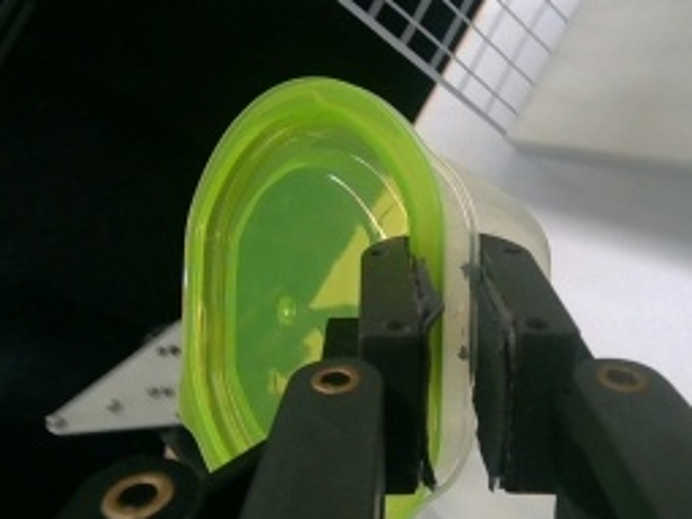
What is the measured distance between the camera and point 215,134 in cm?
115.7

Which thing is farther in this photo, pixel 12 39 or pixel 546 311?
pixel 12 39

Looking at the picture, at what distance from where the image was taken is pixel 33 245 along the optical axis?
1066 millimetres

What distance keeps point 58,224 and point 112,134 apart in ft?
0.604

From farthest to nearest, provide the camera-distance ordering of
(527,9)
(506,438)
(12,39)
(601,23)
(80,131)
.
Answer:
1. (80,131)
2. (12,39)
3. (527,9)
4. (601,23)
5. (506,438)

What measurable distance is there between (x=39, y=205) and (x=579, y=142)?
3.208ft

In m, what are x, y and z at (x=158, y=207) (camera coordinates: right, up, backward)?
(-0.352, 0.098, -1.146)

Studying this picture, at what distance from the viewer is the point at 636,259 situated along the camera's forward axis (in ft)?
0.961

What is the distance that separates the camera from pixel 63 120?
1036 mm

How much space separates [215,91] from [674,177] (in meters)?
0.975

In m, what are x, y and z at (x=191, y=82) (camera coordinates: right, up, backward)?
(-0.283, 0.326, -1.108)

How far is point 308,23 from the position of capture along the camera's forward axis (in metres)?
1.160

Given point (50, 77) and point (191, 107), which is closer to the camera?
point (50, 77)

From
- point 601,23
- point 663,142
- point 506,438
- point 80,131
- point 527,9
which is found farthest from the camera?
point 80,131

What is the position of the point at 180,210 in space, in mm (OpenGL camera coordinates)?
(-317, 95, -1165)

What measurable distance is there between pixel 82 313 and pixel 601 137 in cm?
103.4

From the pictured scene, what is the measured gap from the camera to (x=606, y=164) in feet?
1.093

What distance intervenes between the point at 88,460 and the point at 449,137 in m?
1.055

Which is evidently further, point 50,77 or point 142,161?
point 142,161

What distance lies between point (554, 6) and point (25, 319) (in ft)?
3.370

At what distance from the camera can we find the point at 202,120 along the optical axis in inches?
44.85

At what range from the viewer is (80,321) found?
3.710 feet

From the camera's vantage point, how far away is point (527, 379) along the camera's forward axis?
7.6 cm
